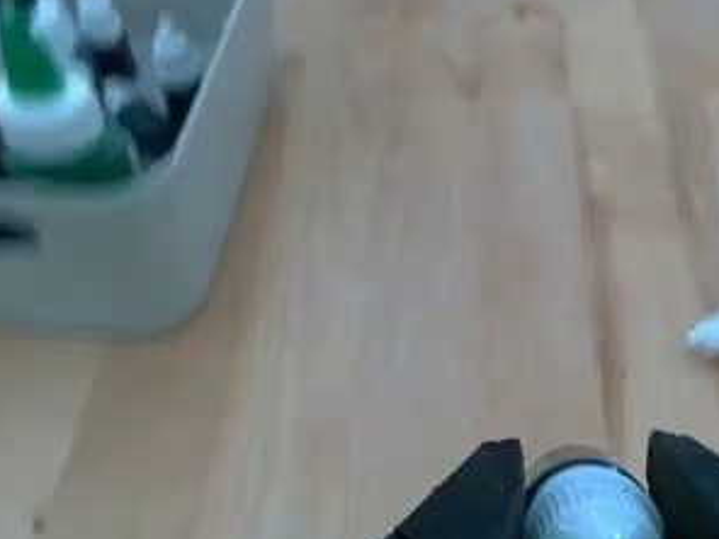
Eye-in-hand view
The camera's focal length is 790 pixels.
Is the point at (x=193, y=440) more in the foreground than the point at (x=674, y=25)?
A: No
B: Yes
B
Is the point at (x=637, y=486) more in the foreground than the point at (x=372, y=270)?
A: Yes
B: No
A
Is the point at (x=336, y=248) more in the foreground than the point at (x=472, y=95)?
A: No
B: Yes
B
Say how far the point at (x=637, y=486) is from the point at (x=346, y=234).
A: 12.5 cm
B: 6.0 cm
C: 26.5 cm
C
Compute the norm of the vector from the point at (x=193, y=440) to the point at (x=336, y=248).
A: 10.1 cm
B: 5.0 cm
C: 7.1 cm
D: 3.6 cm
A
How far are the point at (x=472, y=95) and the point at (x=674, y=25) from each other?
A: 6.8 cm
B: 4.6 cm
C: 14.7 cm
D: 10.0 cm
C
